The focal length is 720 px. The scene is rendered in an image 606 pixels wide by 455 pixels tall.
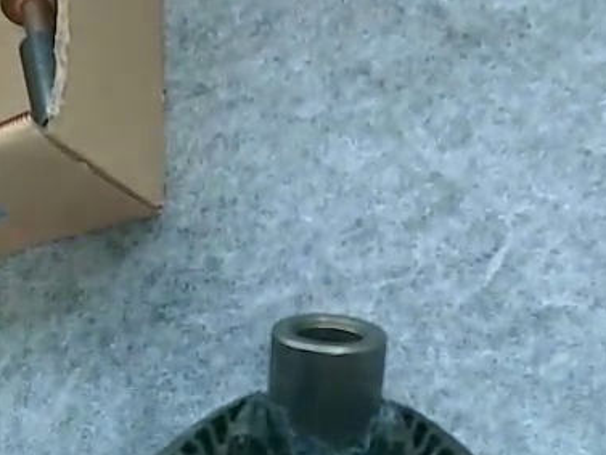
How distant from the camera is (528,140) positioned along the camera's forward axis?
178 mm

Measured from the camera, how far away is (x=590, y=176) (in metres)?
0.168

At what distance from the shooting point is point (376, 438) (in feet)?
0.375

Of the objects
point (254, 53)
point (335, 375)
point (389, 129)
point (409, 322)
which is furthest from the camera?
point (254, 53)

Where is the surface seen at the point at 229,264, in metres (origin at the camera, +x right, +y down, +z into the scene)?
(-0.020, 0.010, 0.201)

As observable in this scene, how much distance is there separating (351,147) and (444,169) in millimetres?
28

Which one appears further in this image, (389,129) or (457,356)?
(389,129)

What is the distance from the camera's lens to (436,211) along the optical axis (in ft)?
0.595

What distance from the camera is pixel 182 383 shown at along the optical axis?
19.4 cm

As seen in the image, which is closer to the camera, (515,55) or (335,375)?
(335,375)

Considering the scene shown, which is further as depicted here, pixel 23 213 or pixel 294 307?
pixel 23 213

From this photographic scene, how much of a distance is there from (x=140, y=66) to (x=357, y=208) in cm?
8.0

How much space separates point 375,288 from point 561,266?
46mm

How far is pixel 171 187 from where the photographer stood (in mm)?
218

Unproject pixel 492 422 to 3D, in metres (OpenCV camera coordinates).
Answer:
(0.043, 0.044, 0.158)

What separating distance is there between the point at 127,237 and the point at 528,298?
11.7cm

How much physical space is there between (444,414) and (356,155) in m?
0.073

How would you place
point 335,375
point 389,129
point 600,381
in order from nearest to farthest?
point 335,375, point 600,381, point 389,129

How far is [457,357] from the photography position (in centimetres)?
16.6

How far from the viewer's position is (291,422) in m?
0.114

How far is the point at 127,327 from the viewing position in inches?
8.16

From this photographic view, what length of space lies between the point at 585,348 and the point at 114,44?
14.7 centimetres

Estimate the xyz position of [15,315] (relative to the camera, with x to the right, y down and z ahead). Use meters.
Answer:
(-0.086, 0.027, 0.225)
